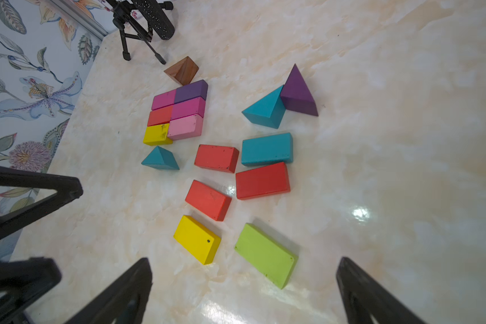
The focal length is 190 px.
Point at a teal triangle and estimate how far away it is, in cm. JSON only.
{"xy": [160, 159], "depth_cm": 28.4}
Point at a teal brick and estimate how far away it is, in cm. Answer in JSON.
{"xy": [268, 150], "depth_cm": 22.4}
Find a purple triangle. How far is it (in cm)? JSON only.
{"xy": [296, 96], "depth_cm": 21.0}
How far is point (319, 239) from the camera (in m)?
0.187
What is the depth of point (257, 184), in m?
0.218
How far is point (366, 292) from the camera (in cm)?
7.4
